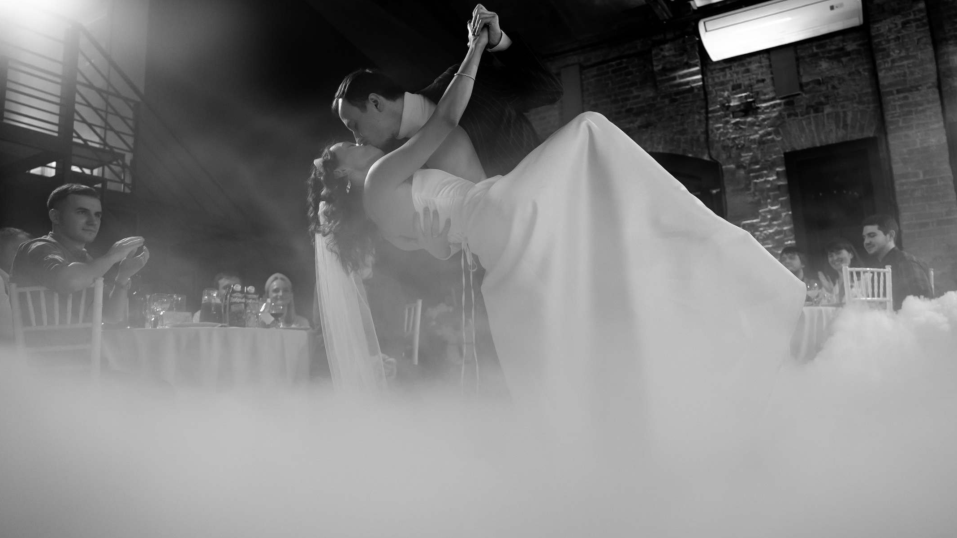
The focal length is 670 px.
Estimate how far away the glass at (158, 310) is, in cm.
340.0
